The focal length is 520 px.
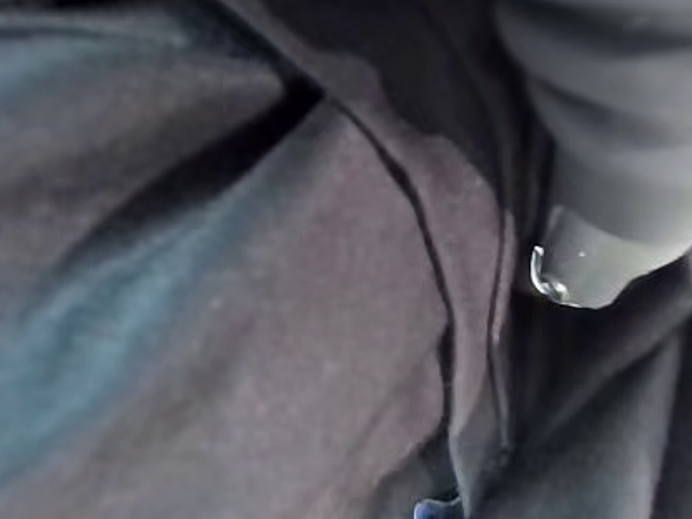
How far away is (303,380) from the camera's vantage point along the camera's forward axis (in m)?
0.078

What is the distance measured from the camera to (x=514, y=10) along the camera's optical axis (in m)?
0.062

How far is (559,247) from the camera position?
7.7cm

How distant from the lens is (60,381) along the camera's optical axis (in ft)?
0.226

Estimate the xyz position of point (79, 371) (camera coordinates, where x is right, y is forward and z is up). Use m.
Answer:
(-0.032, 0.069, -0.013)

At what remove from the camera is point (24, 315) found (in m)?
0.072

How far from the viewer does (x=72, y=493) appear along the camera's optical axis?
0.066 m

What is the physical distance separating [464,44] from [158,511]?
0.078 metres

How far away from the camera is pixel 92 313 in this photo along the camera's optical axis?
2.84 inches

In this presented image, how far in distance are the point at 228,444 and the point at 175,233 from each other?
29 mm

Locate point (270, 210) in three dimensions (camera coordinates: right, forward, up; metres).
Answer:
(-0.010, 0.073, 0.007)

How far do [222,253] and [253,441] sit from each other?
26 millimetres

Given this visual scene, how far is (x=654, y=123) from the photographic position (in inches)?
2.29

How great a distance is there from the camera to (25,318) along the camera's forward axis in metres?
0.072

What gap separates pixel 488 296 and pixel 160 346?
1.88 inches

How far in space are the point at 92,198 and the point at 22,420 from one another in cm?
2.8

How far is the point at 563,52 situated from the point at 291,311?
0.050 metres

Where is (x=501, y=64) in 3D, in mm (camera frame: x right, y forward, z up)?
(24, 77, 31)
